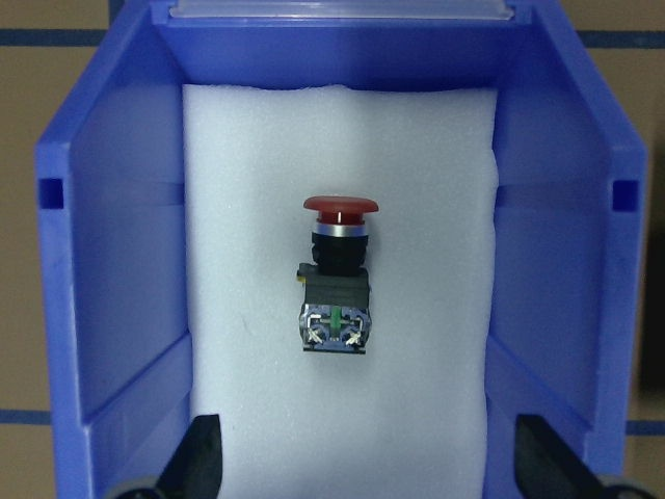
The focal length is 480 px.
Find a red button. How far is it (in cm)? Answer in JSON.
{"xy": [340, 210], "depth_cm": 23.6}
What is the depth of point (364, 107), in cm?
26.0
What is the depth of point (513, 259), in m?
0.240
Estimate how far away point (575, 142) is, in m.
0.179
